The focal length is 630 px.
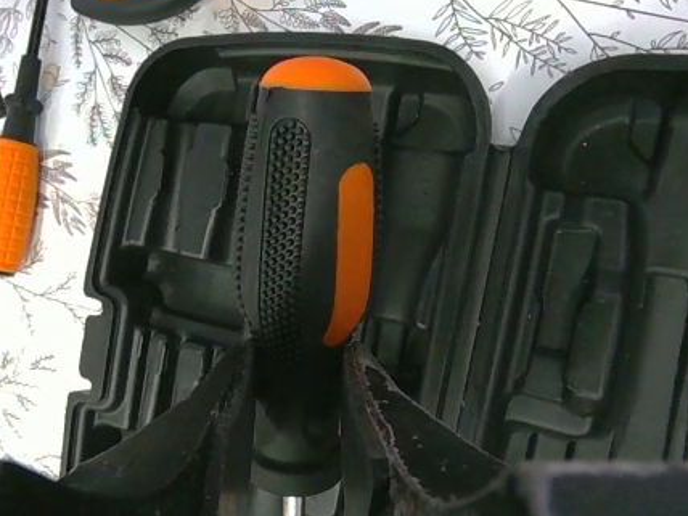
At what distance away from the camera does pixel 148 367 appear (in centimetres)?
24.5

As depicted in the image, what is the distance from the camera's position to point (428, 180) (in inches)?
8.93

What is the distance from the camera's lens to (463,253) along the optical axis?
0.653 feet

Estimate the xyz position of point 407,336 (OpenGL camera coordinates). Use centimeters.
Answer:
(2.2, -2.8, -22.1)

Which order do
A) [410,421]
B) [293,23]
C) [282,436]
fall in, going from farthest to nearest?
[293,23], [282,436], [410,421]

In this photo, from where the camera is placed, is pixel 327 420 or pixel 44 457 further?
pixel 44 457

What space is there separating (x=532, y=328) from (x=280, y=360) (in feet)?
0.318

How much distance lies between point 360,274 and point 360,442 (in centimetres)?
4.1

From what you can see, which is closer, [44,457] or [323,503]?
[323,503]

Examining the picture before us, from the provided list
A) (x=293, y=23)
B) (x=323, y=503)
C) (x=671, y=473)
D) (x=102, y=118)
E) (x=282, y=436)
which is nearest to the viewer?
(x=671, y=473)

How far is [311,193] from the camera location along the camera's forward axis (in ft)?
0.397

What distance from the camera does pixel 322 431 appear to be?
0.139m

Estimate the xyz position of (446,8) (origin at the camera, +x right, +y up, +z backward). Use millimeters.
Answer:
(37, 91, -236)

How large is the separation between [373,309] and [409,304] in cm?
1.4

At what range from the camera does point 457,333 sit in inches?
7.97

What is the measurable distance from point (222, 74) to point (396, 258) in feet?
0.337

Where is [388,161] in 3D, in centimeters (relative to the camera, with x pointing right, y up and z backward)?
(1.6, 3.5, -23.1)

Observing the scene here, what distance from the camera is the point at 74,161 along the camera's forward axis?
294 mm

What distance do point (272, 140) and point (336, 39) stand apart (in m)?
0.107

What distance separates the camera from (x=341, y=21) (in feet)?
0.820

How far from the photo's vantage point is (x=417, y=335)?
21.7 centimetres

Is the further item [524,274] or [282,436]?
[524,274]

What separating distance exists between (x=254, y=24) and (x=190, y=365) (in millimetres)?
142
